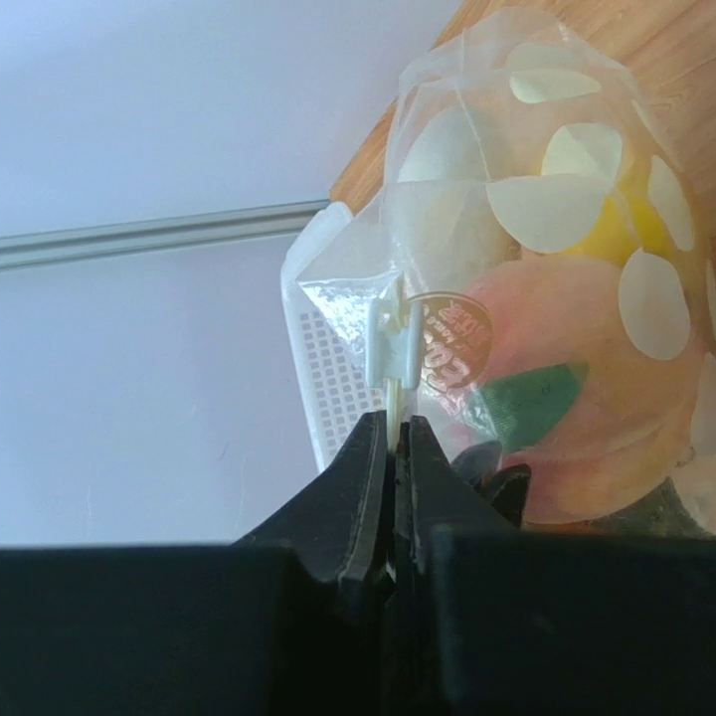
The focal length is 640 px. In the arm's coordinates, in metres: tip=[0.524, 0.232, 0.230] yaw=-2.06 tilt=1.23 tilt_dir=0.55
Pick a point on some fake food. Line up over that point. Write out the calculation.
Fake food: at (554, 396)
Going straight down, the gripper lands at: (515, 403)
Gap right in the picture ≈ 0.000 m
Gap up in the picture ≈ -0.001 m
Picture right, in the arm's axes = (cos(yaw), sin(yaw)) = (cos(-2.06), sin(-2.06)) = (-0.470, -0.883)
Picture up, in the arm's axes = (-sin(yaw), cos(yaw)) = (0.883, -0.470)
Move = gap right × picture right + gap up × picture up = 0.000 × (-0.470, -0.883) + (-0.001) × (0.883, -0.470) = (-0.001, 0.000) m
Goal = tip + move = (0.524, 0.232) + (-0.001, 0.000) = (0.523, 0.232) m
Distance to move = √((-0.001)² + 0.000²) = 0.001 m
Lined up before moving (within 0.02 m)? 0.001 < 0.02, so yes
